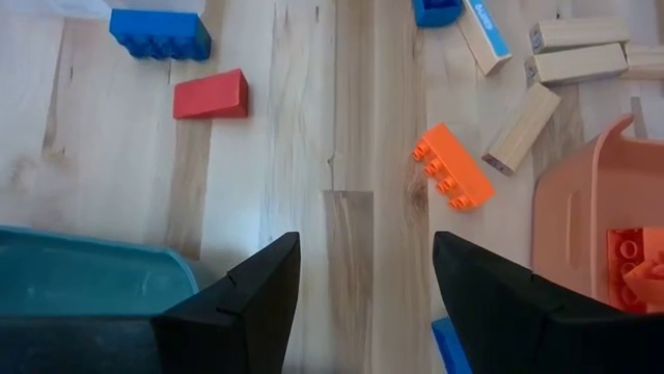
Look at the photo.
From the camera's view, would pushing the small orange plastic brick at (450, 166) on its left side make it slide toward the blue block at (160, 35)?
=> no
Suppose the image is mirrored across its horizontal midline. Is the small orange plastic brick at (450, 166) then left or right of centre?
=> right
